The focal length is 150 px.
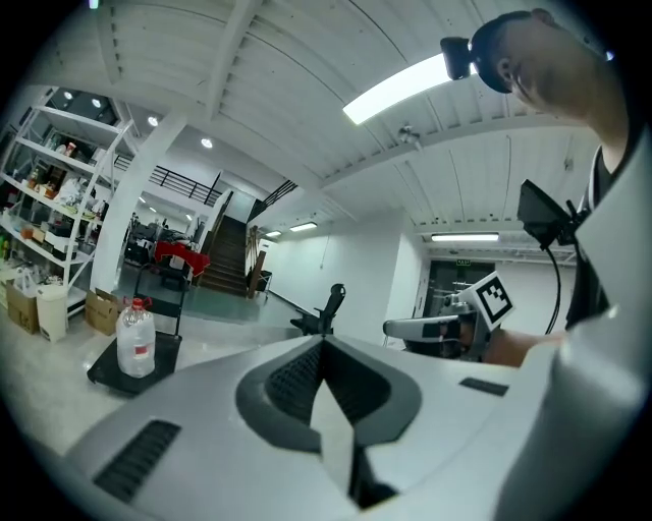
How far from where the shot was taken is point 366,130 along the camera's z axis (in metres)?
1.403

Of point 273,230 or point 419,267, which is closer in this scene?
point 419,267

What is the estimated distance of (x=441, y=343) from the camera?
0.570 ft

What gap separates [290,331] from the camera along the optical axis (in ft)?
7.799

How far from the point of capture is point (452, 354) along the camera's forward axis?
16.5cm

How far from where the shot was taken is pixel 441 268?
3.967 metres

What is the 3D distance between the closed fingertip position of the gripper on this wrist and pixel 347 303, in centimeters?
298.3

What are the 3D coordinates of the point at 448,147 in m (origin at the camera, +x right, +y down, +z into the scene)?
(1.257, -1.148, 1.069)

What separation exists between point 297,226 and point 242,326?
2966 mm

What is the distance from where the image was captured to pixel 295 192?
3.286 metres

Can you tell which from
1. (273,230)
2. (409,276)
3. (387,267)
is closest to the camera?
(387,267)

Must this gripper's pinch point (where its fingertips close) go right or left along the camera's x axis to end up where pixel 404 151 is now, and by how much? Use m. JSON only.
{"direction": "right", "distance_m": 0.888}

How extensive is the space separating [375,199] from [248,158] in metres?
6.434

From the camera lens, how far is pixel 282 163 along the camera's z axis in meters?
2.087

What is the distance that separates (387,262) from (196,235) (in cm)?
555.0

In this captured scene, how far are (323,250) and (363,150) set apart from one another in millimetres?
2650

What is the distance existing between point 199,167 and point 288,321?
8149 millimetres

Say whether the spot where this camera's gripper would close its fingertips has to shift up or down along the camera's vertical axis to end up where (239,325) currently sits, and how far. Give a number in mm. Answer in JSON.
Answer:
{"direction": "down", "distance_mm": 832}

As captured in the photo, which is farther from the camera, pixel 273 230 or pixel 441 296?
pixel 273 230

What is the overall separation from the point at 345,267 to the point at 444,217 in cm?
223.3

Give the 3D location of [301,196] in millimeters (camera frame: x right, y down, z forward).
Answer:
(-453, -1327, 3004)

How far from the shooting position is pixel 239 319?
210.3 centimetres

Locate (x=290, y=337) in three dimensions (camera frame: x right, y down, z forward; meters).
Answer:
(-0.535, 1.266, 2.375)

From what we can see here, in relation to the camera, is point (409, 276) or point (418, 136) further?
point (409, 276)

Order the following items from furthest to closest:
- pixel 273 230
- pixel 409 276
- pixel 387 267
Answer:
pixel 273 230
pixel 409 276
pixel 387 267

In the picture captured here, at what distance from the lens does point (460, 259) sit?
3.120m

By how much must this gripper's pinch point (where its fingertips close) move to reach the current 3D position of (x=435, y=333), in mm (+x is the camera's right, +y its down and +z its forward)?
(143, 44, 59)
